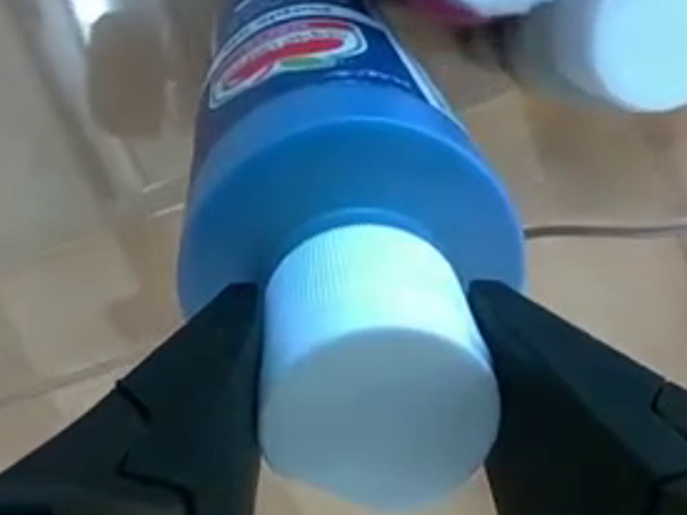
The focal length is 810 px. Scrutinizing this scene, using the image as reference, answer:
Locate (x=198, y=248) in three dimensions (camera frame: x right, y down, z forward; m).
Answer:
(-0.020, -0.001, 0.110)

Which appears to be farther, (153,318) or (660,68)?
(153,318)

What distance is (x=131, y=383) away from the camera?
0.08 meters

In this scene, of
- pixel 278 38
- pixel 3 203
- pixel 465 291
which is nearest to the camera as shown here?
pixel 465 291

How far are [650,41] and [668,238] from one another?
0.14 m

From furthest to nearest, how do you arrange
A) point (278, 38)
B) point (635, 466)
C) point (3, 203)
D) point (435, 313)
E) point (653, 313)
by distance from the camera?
point (653, 313) → point (3, 203) → point (278, 38) → point (435, 313) → point (635, 466)

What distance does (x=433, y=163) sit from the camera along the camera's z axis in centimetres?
10.7

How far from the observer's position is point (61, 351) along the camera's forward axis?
0.26m

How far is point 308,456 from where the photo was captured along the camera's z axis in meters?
0.09

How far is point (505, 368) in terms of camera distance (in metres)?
0.09

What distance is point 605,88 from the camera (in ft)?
0.48

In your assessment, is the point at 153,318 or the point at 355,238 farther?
the point at 153,318

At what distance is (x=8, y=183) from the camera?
0.24 m

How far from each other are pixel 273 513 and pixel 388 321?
22.3cm

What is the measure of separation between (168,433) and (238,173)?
0.05m

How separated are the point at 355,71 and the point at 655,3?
5.9cm

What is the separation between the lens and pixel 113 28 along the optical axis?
231 millimetres

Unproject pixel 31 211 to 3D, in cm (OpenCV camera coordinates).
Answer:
(-9.6, -1.4, 24.6)

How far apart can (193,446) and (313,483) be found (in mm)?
32

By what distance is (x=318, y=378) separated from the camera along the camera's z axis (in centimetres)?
8.7

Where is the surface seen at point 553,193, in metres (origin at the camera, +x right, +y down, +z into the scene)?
(0.067, -0.021, 0.263)

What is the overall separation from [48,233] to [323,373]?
0.610ft

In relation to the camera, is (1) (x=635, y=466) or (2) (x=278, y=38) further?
(2) (x=278, y=38)
